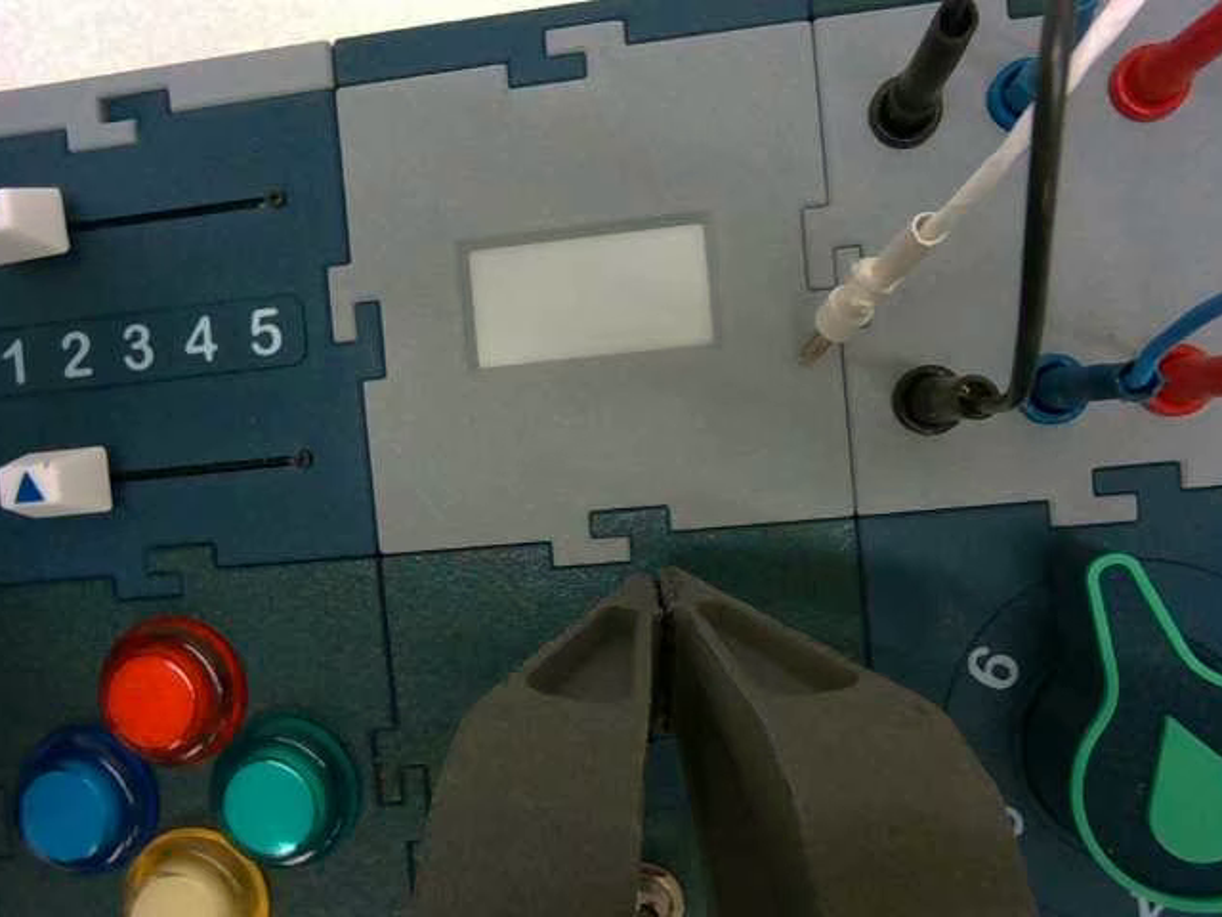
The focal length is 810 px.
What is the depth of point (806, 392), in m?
0.170
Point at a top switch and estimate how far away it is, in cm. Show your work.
Location: (10, 228)
Endpoints: (2, 188), (14, 261)
Span in pixels = sqrt((14 - 2)^2 + (261 - 188)^2) = 74 px
Actual span: about 1.6 cm
Distance from the camera = focal length * actual span / span in pixels = 810 * 1.6 / 74 = 17.5 cm
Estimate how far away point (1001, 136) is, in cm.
16.4
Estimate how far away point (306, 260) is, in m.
0.180
